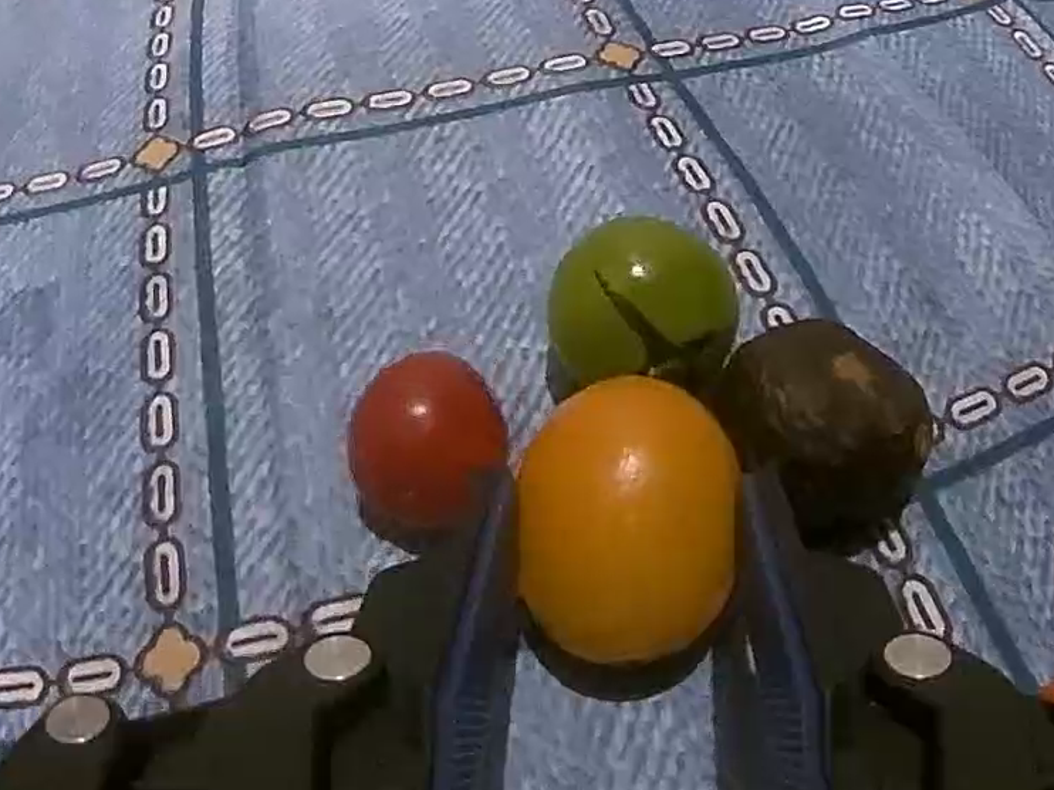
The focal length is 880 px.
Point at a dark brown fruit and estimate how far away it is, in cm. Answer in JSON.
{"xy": [826, 419], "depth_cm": 13.5}
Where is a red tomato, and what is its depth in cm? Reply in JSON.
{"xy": [428, 441], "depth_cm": 13.2}
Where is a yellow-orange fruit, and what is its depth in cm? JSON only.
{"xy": [627, 519], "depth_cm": 11.7}
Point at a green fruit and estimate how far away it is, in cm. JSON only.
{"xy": [641, 299], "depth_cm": 14.6}
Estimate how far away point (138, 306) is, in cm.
16.9
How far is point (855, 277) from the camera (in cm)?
19.1
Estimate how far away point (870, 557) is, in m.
0.146
